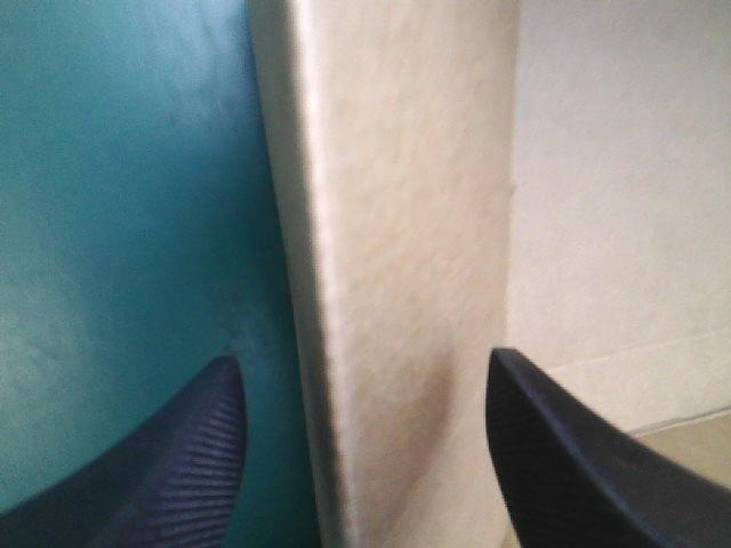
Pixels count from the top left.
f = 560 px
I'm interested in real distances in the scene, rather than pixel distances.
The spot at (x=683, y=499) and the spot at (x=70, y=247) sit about 17.8 cm from each other.
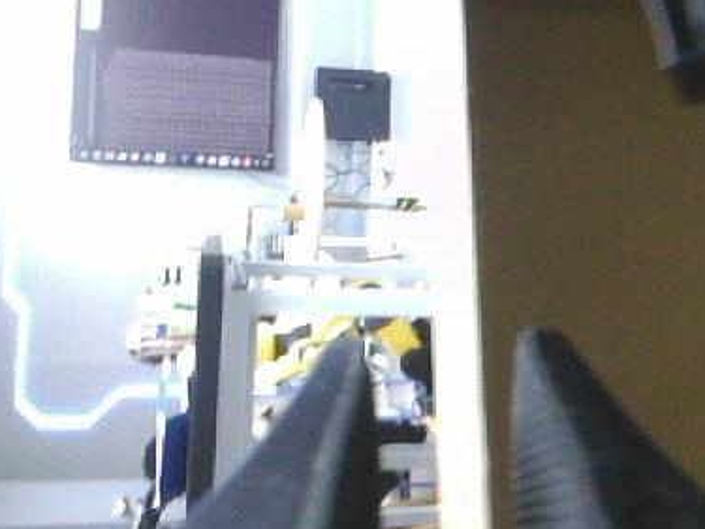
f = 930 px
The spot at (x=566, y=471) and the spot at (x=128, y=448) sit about 490.3 cm from each other.
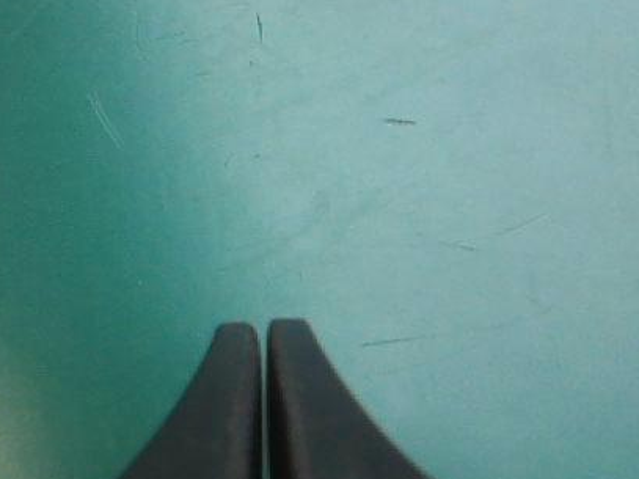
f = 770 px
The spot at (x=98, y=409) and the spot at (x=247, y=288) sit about 5.0 cm from each other.
